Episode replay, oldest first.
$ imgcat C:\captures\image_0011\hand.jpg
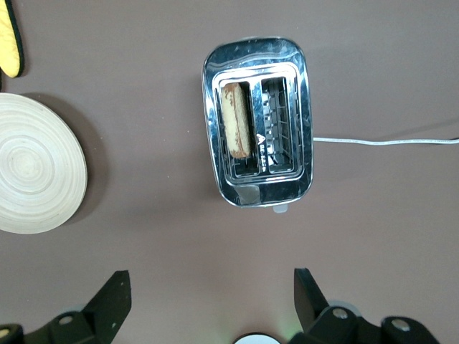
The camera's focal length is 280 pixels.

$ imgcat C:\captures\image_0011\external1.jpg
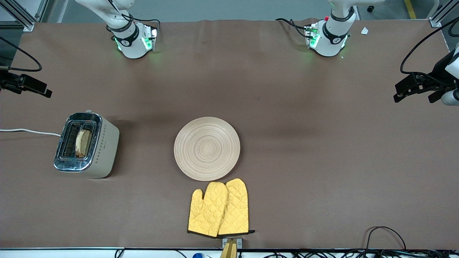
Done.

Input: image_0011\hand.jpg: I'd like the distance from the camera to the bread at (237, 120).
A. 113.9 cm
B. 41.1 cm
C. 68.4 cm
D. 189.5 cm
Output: B
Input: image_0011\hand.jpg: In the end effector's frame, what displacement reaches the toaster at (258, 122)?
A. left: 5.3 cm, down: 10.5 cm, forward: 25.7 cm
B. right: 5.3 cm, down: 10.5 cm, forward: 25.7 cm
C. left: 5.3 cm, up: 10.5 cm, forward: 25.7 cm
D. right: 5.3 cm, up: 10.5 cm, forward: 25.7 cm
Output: D
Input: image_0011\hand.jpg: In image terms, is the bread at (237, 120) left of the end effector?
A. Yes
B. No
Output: B
